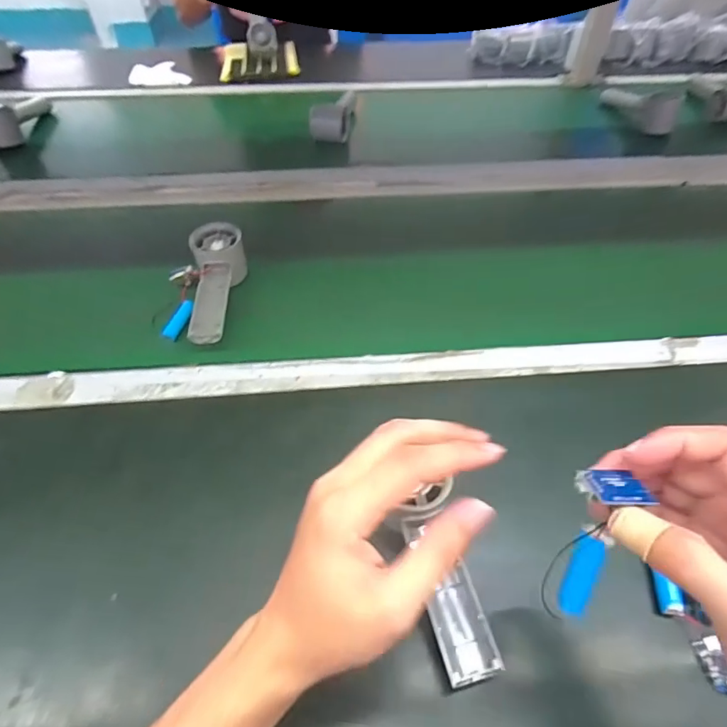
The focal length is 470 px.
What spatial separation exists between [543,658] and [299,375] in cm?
35.2

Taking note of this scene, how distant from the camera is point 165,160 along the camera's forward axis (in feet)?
3.831

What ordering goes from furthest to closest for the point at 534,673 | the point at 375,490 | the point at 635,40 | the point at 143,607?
the point at 635,40 > the point at 534,673 > the point at 143,607 > the point at 375,490

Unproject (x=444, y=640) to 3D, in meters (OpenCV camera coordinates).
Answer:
(0.052, 0.180, 0.308)

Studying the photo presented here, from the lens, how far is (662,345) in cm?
50.1

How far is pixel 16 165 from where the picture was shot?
2.570ft

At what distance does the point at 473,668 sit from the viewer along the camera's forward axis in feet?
0.997

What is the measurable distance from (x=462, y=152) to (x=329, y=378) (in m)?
0.727

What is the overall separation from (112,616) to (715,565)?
37.1 centimetres

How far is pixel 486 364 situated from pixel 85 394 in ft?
1.296

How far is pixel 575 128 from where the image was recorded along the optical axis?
2.969 ft

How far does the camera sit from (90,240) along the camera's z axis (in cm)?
105.3

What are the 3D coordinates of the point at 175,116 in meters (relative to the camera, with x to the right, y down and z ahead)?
(-0.447, -0.588, 1.128)

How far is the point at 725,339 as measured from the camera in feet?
1.639

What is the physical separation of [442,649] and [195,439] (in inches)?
10.26

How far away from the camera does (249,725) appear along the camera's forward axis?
216 millimetres

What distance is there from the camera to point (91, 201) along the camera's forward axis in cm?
65.7

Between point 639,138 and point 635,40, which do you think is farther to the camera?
point 635,40

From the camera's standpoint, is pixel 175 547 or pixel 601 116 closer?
pixel 175 547

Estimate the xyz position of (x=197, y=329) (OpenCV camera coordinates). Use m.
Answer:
(-0.170, -0.034, 0.483)

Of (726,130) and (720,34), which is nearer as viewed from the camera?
(726,130)

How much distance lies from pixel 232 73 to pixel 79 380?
2.555 ft

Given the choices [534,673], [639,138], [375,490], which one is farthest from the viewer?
[639,138]
